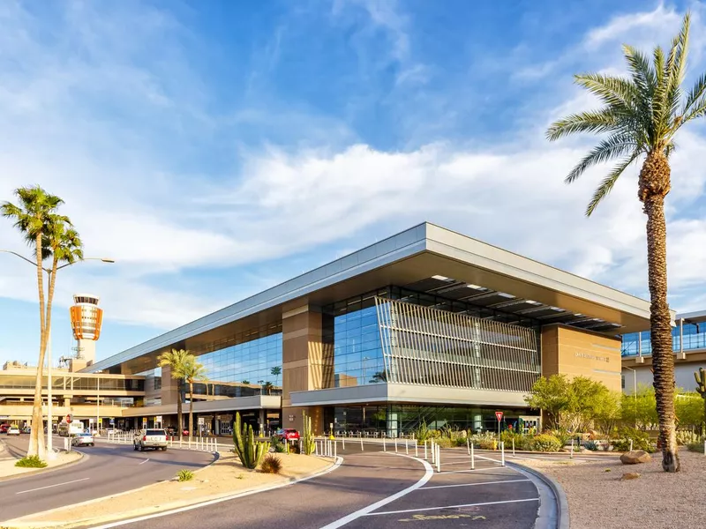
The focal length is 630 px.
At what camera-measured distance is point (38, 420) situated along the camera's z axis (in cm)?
3453

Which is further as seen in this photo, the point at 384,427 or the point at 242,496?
the point at 384,427

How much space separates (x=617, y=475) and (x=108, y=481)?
17.7 m

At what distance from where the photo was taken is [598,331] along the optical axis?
78250 millimetres

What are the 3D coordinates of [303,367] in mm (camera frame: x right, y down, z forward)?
(-5043, 10398, 63594)

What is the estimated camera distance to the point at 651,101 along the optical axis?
858 inches

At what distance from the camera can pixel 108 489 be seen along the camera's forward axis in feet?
66.5

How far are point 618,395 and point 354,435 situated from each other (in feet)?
95.9

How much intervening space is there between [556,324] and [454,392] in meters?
20.0

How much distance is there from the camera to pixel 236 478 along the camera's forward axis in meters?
20.7

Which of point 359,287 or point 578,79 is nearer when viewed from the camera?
point 578,79

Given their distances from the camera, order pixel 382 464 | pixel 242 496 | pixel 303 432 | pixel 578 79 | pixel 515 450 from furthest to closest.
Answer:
pixel 303 432, pixel 515 450, pixel 382 464, pixel 578 79, pixel 242 496

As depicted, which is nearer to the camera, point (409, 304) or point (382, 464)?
point (382, 464)

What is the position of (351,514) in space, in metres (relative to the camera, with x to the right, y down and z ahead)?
(-0.03, 5.47, 13.74)

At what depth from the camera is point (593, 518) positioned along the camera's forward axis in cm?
1162

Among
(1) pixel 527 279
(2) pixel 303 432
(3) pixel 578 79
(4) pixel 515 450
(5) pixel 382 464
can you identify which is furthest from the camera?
(2) pixel 303 432

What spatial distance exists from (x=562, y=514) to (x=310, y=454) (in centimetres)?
2246

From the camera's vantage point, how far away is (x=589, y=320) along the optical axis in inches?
2837

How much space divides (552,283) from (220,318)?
125 feet

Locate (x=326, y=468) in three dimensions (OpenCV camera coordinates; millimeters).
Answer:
(-1138, 8641, 26594)

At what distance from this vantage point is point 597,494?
15070 millimetres

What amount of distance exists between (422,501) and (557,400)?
115 feet

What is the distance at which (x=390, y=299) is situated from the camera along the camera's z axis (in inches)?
2253
